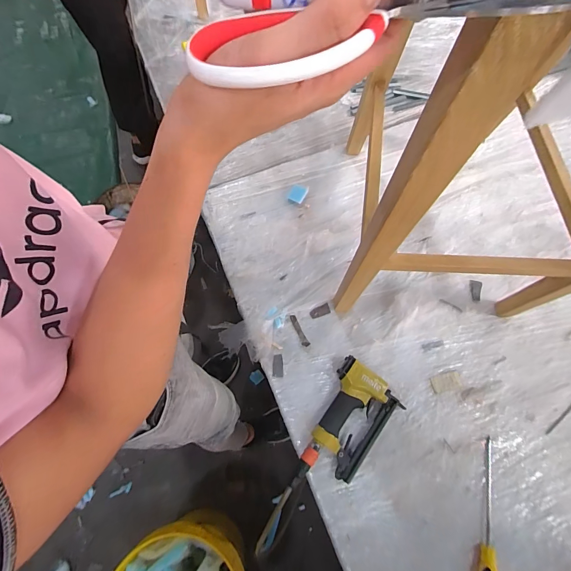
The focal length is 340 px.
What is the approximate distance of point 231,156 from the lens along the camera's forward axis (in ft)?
2.882

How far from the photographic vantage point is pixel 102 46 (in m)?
1.097

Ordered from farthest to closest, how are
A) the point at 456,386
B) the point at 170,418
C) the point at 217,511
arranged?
the point at 217,511
the point at 456,386
the point at 170,418

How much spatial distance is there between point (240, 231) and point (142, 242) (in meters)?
0.592

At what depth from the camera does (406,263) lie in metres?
0.524

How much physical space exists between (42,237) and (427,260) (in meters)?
0.482

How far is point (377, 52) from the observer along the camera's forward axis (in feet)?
0.610

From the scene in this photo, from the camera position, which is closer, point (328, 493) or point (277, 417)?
point (328, 493)

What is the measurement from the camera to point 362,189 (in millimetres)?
834

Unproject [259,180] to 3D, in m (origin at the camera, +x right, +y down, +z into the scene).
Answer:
(-0.065, -0.262, 0.854)

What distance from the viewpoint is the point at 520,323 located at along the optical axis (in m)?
0.744

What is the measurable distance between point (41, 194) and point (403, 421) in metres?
0.676

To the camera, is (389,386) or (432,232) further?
(432,232)

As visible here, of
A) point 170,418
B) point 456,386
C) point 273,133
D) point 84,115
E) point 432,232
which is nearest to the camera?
point 170,418

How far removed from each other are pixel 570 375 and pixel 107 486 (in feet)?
4.488

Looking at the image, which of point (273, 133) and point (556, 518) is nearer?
point (556, 518)

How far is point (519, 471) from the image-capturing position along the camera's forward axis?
649mm

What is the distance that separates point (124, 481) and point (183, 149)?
4.292 feet

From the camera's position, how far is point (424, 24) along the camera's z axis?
1.043 m

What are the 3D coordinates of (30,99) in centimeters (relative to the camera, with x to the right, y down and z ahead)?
(-125.4, -91.7, 168.1)

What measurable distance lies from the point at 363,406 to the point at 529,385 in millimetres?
351

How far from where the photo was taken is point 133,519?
43.74 inches

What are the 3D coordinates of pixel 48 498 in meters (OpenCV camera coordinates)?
(-0.149, 0.134, 0.215)
